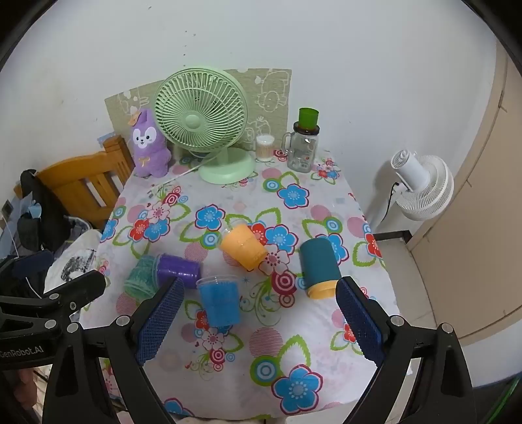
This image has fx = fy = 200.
Find the purple plush rabbit in the camera frame (x right, y down, z forward) and report its coordinates in meters.
-0.327, -0.204, 0.518
Using a camera-centered coordinate system with x right, y down, z forward, where is the white fan, in meters?
0.609, -0.113, 0.548
